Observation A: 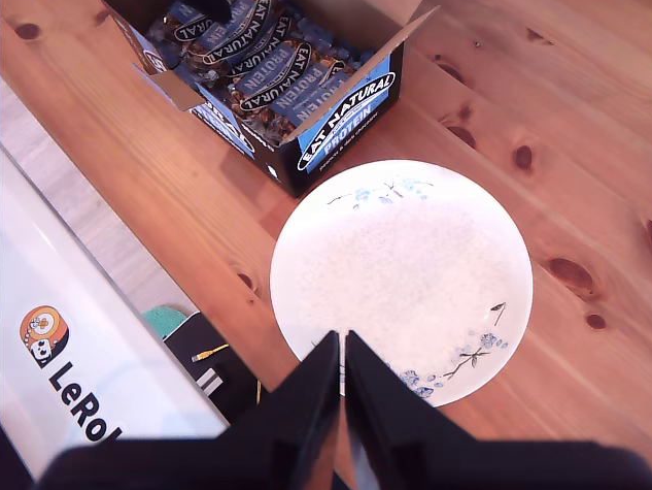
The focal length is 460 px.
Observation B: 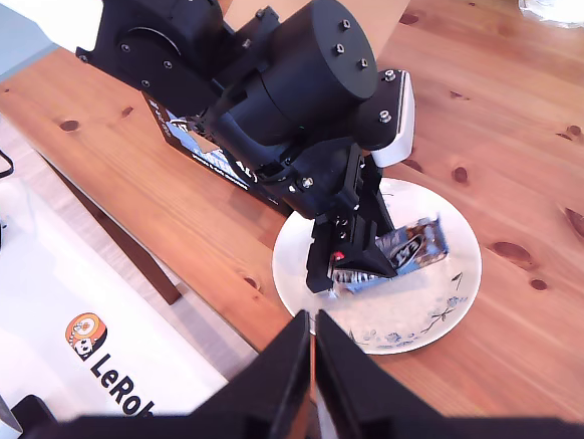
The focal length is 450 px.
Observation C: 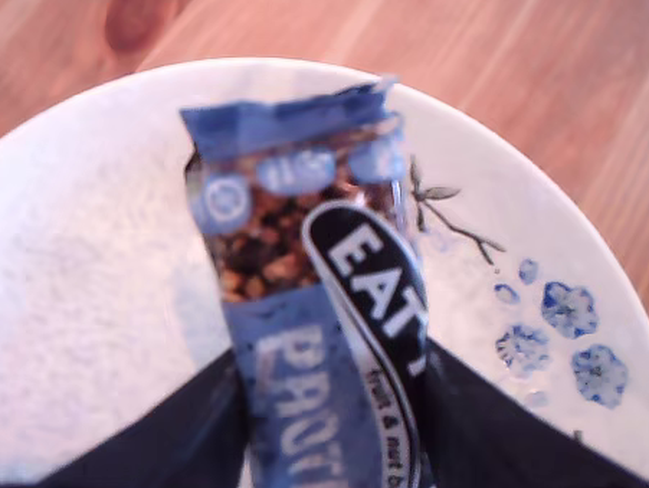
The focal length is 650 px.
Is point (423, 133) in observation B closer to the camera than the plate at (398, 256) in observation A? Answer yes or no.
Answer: no
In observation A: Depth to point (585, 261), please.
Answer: 37.7 cm
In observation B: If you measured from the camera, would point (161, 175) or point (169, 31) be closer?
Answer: point (169, 31)
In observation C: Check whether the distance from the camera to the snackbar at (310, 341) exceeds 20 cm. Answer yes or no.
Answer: no
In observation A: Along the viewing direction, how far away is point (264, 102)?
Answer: 43.6 cm
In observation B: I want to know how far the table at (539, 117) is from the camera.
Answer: 55.7 cm
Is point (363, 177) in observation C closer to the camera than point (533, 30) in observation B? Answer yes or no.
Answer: yes
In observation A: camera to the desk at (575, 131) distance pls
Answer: 42.1 cm
